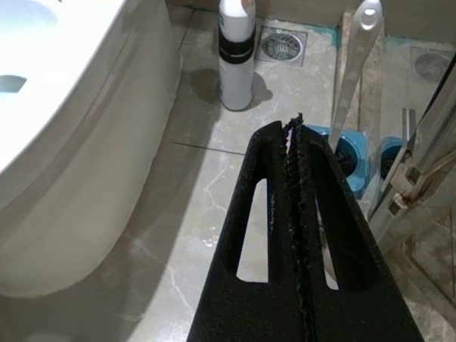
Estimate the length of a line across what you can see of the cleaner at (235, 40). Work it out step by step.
True span ≈ 6.0 cm
Edges: (219, 40), (255, 42)
Span in pixels = √((255 - 219)² + (42 - 40)²) = 36 px
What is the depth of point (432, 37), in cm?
99.4
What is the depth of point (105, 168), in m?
0.709
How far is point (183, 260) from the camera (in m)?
0.774
